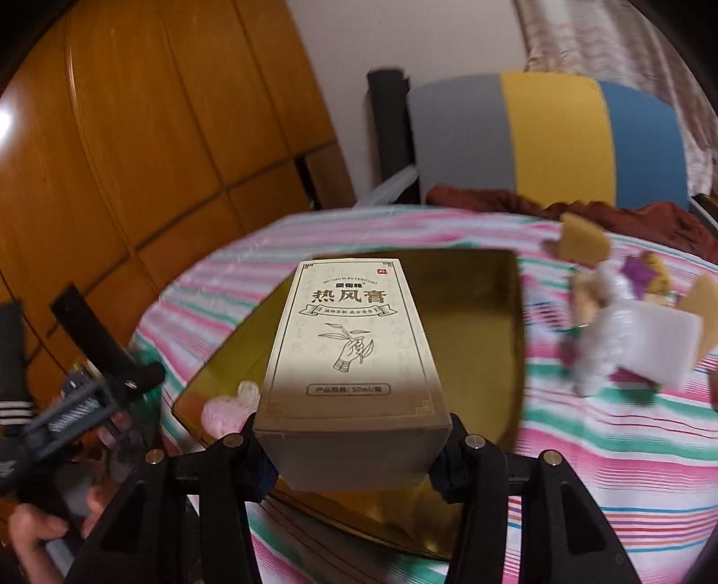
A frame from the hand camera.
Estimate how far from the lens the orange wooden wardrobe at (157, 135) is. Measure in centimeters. Maybe 55.4 cm.
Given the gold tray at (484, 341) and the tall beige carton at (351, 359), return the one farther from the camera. It's the gold tray.
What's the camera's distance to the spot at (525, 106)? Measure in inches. Maybe 22.5 in.
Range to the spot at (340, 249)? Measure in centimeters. Roughly 48.5 cm.
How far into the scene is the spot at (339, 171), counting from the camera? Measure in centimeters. 131.3 cm.
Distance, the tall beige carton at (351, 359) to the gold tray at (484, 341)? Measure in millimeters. 195 mm
